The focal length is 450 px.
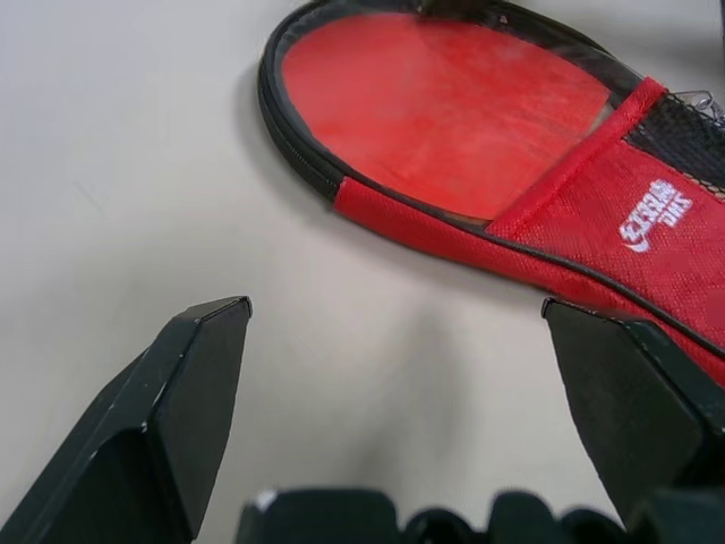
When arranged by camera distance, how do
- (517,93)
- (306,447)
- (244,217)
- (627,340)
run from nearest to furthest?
(627,340) → (306,447) → (244,217) → (517,93)

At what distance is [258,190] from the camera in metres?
0.167

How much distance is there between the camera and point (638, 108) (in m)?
0.204

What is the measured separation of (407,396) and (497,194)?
90 millimetres

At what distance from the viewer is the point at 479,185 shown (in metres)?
0.176

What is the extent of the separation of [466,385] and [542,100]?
15.4 cm

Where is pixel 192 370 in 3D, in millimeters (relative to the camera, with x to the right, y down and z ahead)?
(-26, 15, 68)

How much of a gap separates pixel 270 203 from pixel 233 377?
0.288 feet

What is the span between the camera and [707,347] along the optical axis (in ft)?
0.436

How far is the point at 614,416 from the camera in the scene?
0.248 feet

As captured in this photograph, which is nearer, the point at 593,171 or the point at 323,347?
the point at 323,347

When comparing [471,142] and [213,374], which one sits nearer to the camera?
[213,374]

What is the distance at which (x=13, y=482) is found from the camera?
0.341 ft

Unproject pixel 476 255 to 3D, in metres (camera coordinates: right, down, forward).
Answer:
(0.039, -0.006, 0.151)

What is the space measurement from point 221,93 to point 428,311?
0.438 ft

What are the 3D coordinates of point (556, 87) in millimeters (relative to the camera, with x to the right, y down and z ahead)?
(98, -93, 221)

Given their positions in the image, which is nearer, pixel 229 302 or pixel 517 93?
pixel 229 302

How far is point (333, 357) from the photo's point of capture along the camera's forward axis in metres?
0.134

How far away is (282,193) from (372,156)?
0.126ft

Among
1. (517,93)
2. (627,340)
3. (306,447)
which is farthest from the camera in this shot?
(517,93)

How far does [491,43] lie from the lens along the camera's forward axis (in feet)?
0.776

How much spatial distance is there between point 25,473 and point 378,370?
3.63 inches

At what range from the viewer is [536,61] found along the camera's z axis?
0.231 m
